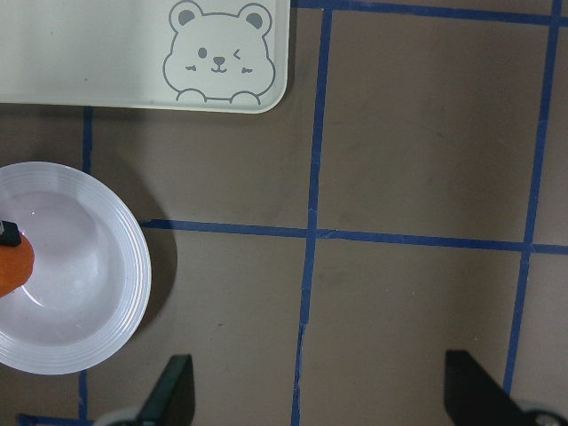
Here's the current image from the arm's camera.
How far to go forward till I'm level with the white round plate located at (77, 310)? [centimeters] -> About 28.3 cm along the axis.
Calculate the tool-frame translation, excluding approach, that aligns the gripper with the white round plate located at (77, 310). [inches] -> It's 9.5 in left and 2.9 in down.
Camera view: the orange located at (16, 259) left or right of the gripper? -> left
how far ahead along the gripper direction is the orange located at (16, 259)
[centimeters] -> Around 20.7 cm to go.
